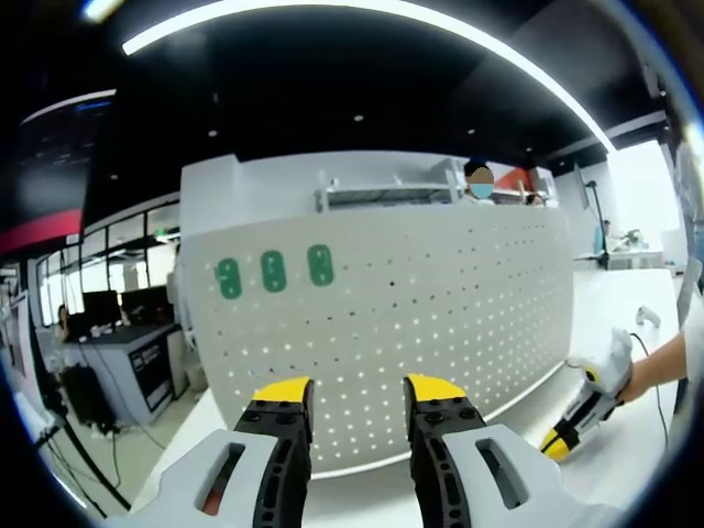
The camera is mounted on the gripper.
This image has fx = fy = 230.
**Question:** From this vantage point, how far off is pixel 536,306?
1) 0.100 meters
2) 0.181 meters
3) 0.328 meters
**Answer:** 3)

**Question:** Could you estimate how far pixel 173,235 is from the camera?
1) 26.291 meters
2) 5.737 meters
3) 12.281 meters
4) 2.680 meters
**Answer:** 4)

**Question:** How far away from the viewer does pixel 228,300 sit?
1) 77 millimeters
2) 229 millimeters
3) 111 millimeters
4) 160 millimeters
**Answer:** 2)

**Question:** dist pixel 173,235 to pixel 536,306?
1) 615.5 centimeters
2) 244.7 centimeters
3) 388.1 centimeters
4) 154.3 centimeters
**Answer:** 3)

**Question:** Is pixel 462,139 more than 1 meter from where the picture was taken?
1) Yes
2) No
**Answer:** 1)

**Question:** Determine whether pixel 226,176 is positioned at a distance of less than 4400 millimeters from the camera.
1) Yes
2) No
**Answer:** 1)

